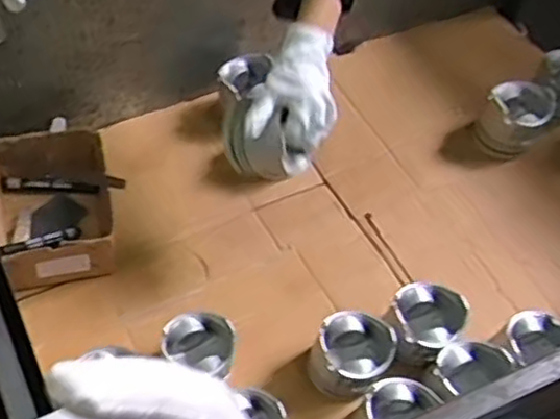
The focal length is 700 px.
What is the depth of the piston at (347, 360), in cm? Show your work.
Edges: (309, 355), (395, 355)
Real size ≈ 11.1 cm
Size in the image = 395 - 309 = 86 px
Distance = focal length · real size / size in the image = 700 · 11.1 / 86 = 90.3 cm
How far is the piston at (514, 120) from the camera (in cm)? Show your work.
Edges: (475, 121), (552, 121)
Real size ≈ 12.1 cm
Size in the image = 552 - 475 = 77 px
Distance = focal length · real size / size in the image = 700 · 12.1 / 77 = 110.0 cm
